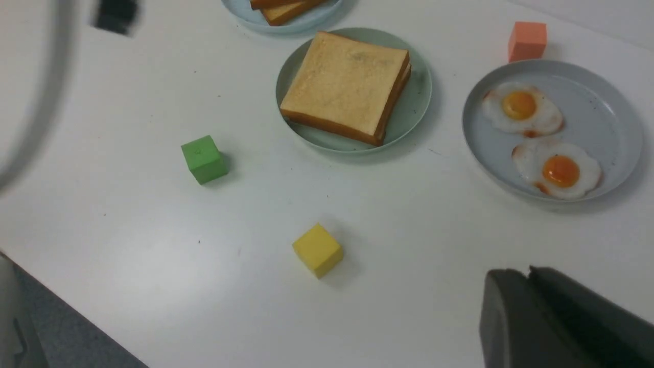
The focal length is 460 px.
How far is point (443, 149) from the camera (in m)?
0.555
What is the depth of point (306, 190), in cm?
53.8
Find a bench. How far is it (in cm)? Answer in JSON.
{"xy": [246, 311], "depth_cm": 47.9}
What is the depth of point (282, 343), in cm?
46.3
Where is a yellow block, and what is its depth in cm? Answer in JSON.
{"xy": [318, 250], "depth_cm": 46.3}
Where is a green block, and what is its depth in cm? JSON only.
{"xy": [204, 159], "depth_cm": 51.6}
